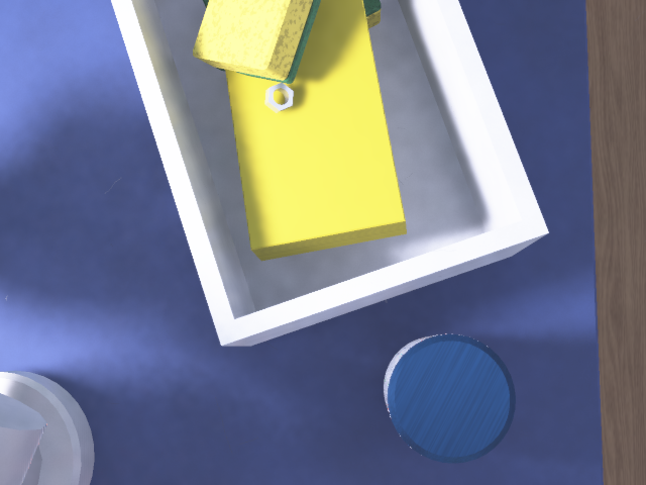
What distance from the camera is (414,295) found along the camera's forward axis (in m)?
0.579

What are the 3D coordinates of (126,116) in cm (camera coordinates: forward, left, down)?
(60.8, 15.1, -9.6)

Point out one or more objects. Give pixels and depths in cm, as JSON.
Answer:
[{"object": "box", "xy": [318, 146], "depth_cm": 51.0}, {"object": "nut", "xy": [286, 93], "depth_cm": 51.3}, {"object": "can", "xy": [449, 397], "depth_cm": 46.1}]

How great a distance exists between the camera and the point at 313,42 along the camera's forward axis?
1.727 feet

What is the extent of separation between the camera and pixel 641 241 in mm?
1352

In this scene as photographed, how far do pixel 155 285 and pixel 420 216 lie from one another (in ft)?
0.663

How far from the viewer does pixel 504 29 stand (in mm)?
601

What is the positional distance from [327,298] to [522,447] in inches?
7.97

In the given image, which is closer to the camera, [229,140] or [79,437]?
[79,437]

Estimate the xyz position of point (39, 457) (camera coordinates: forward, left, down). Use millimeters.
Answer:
(541, 194, 147)

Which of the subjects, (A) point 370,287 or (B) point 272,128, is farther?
(B) point 272,128

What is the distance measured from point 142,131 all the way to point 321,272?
17.5 cm

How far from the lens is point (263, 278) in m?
0.583

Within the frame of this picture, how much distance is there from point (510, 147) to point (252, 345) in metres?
0.233

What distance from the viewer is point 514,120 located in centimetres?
59.2

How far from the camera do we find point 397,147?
0.591m

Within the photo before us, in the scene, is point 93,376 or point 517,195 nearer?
point 517,195

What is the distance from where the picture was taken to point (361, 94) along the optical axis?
1.687ft
